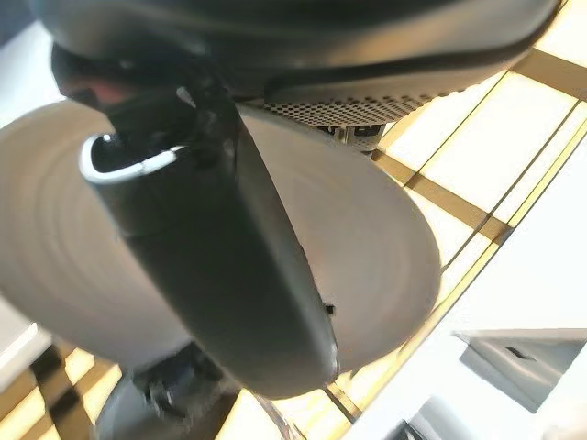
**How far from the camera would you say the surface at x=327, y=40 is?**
0.046 m

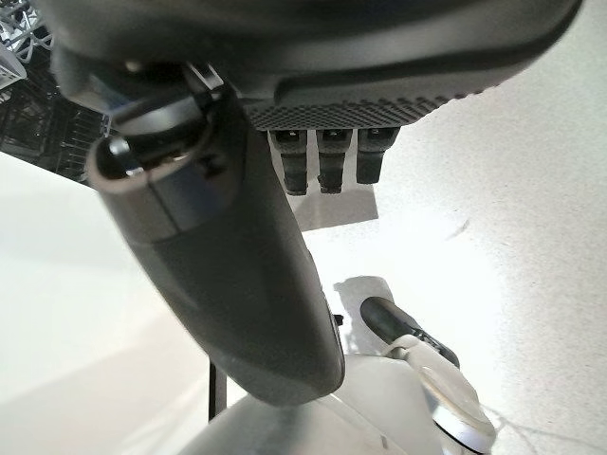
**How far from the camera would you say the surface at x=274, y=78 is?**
0.058 m

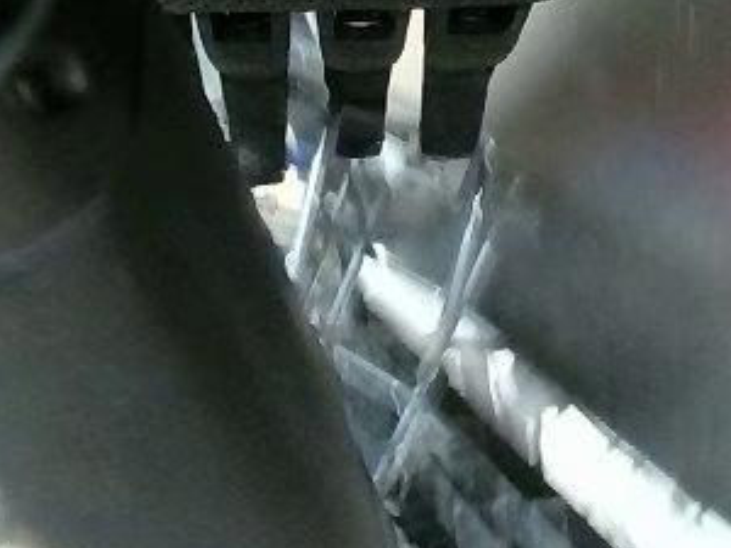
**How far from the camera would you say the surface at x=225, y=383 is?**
0.070 m

